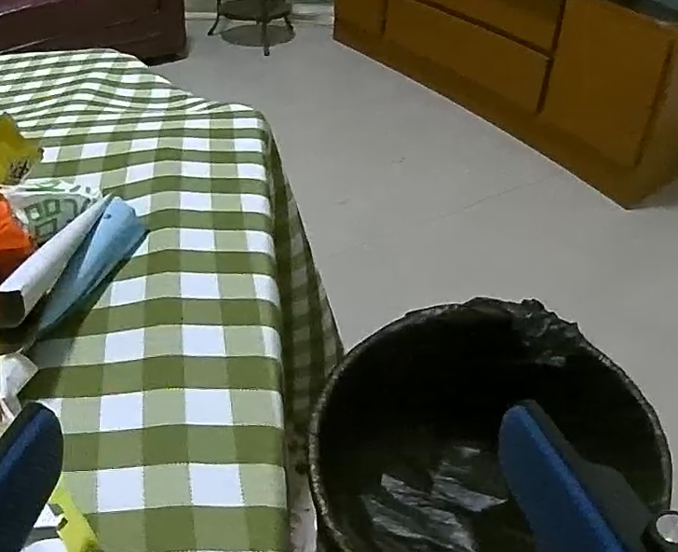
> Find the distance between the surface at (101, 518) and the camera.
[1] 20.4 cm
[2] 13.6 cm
2
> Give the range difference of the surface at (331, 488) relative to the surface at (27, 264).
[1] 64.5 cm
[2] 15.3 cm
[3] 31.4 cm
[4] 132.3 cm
2
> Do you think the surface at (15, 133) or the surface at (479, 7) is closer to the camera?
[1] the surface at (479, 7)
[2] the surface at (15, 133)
2
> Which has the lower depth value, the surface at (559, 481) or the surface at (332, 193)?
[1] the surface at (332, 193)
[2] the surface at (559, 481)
2
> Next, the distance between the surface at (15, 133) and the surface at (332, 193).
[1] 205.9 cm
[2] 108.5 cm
2
